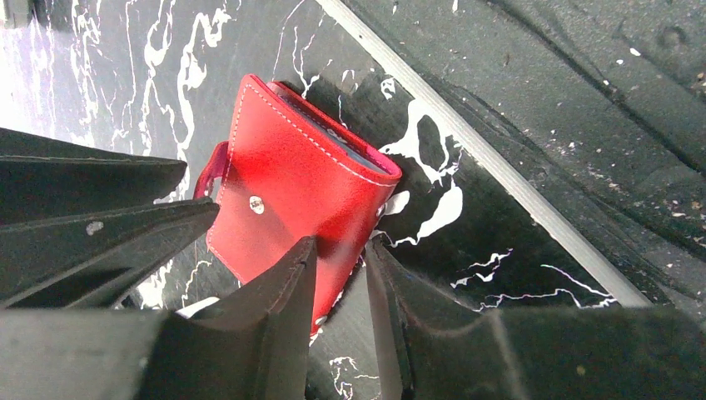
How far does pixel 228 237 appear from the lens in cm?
18.6

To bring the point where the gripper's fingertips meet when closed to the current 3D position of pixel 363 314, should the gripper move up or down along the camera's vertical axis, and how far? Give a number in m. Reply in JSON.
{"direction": "down", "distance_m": 0.034}

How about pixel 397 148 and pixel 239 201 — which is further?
pixel 239 201

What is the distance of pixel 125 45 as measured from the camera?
0.24 meters

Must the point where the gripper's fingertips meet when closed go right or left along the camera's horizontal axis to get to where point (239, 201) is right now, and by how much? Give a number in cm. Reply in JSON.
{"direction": "left", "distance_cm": 4.8}

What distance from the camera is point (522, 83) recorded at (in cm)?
10.7

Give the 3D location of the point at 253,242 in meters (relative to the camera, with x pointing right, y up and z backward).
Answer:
(-0.045, -0.019, -0.175)

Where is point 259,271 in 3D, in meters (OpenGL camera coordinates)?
(-0.044, -0.034, -0.180)

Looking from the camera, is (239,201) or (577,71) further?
(239,201)

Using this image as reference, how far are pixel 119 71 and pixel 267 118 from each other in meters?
0.19

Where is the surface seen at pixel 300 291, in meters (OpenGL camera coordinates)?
(-0.013, -0.025, -0.101)

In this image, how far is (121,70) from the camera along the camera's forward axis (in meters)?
0.26

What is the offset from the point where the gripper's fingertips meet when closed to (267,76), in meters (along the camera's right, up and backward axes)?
(-0.033, 0.075, -0.014)

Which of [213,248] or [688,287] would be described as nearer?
[688,287]

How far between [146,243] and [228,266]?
7.7 cm

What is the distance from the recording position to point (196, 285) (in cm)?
28.1

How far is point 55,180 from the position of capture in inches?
4.55

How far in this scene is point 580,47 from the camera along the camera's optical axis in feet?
0.30

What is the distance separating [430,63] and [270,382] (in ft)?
0.35

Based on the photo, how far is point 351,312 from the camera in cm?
17.3

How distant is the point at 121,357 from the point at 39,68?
0.50 m

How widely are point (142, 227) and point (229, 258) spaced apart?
79mm

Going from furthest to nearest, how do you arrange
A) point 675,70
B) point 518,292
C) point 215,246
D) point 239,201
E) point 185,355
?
1. point 215,246
2. point 239,201
3. point 518,292
4. point 675,70
5. point 185,355

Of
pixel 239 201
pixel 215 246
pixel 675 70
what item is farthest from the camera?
pixel 215 246

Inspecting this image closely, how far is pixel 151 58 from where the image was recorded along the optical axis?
226 mm

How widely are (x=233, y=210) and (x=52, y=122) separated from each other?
38.5cm

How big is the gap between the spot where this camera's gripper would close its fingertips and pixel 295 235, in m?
0.02
